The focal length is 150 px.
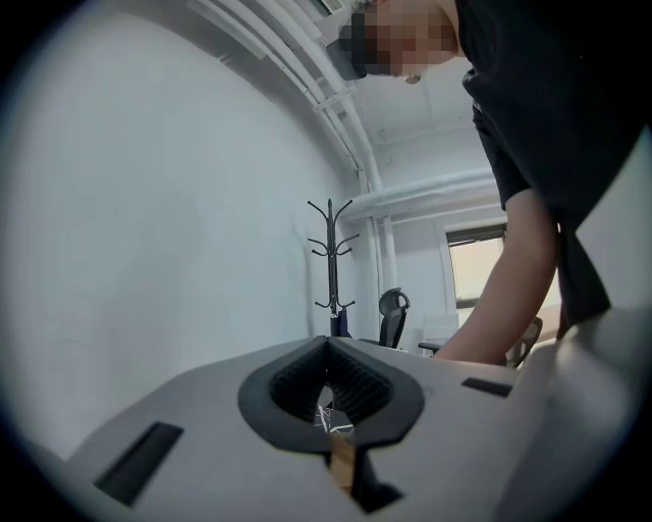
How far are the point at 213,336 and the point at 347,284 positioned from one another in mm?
1450

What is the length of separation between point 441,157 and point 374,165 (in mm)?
938

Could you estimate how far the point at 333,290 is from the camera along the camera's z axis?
94.3 cm

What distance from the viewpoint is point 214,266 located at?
57.6 centimetres

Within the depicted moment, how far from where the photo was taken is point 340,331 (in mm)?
890

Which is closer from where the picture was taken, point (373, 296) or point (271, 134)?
point (271, 134)

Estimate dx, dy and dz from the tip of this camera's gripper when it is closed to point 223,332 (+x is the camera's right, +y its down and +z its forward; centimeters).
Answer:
(-44.9, 25.5, 45.1)

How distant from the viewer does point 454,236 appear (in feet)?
5.272

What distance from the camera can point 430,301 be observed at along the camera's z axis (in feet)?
4.996

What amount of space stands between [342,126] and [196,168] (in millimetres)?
1502

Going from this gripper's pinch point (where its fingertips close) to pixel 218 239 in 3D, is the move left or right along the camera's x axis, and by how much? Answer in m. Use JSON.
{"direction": "left", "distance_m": 0.485}

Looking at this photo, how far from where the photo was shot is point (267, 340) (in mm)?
753

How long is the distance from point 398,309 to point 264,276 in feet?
2.809

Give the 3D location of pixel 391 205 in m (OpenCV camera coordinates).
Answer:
(0.712, -0.606, 1.515)

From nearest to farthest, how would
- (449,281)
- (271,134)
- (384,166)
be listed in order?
(271,134), (449,281), (384,166)

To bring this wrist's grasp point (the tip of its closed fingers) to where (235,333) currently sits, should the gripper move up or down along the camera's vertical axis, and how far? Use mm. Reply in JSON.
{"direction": "down", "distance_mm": 278}

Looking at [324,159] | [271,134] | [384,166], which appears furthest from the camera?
[384,166]

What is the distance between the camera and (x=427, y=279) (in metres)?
1.575

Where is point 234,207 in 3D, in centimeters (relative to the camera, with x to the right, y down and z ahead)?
(-45.3, -27.4, 68.3)

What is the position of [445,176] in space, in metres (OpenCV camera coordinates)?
(1.103, -0.780, 1.087)

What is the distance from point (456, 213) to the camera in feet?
4.839

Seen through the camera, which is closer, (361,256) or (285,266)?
(285,266)

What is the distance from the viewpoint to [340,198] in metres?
1.876

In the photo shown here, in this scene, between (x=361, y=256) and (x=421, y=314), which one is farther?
(x=361, y=256)

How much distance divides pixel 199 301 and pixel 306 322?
715 millimetres

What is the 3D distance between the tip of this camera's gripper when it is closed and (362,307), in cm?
190.0

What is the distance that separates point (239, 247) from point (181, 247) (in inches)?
10.53
